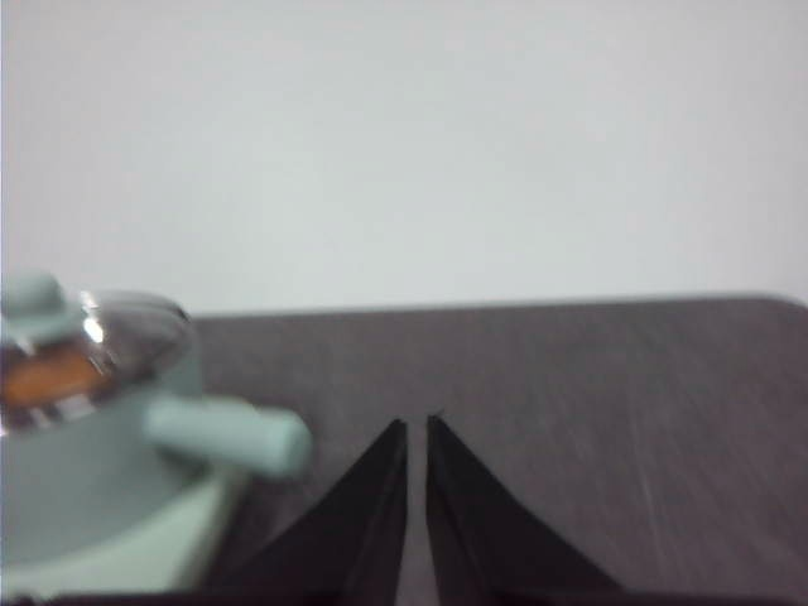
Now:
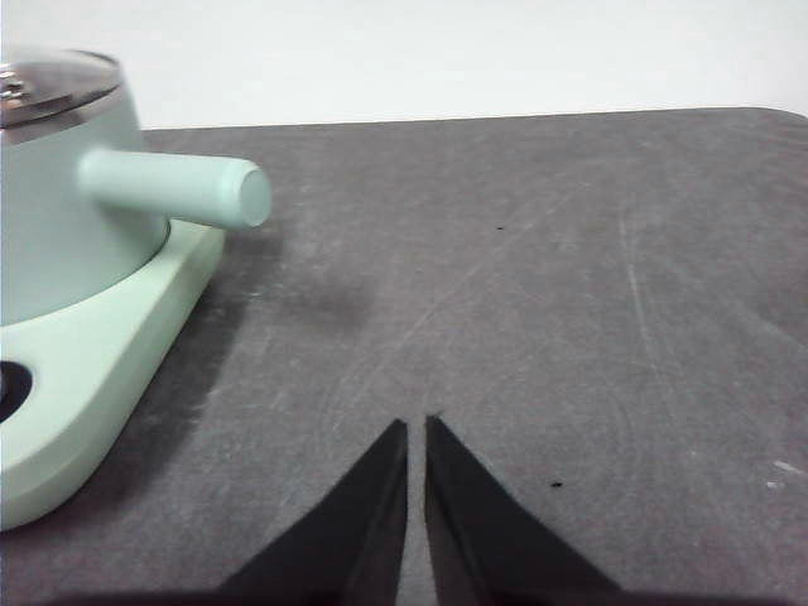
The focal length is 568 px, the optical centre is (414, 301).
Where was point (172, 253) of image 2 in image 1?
[216, 478]
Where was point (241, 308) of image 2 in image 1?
[271, 520]
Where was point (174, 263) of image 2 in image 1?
[218, 490]
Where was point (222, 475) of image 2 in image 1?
out of view
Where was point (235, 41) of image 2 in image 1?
[280, 243]
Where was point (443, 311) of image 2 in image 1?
hidden
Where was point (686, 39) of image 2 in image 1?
[684, 241]
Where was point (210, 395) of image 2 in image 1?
out of view
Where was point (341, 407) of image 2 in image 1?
out of view
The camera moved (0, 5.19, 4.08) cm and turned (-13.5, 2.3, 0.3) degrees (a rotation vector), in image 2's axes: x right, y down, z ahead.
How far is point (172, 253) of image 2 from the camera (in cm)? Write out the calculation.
Match in image 1: (216, 478)
Lens distortion: small
Corrected for the turn = (216, 478) rotated by (13.5, -2.3, -0.3) degrees = (200, 341)
Shift in y = 341 - 253 = 88 px
Pixels from centre = 341 - 301 = 40 px
Depth = (focal length × move down - pixels from centre × move ahead) / shift = (568 × 5.19 - 40 × 4.08) / 88 = (2947.92 - 163.2) / 88 = 2784.72 / 88 = 31.6 cm
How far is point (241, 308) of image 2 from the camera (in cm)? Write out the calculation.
Match in image 1: (271, 520)
Lens distortion: small
Corrected for the turn = (271, 520) rotated by (13.5, -2.3, -0.3) degrees = (256, 379)
Shift in y = 379 - 308 = 71 px
Pixels from centre = 379 - 301 = 78 px
Depth = (focal length × move down - pixels from centre × move ahead) / shift = (568 × 5.19 - 78 × 4.08) / 71 = (2947.92 - 318.24) / 71 = 2629.68 / 71 = 37.0 cm
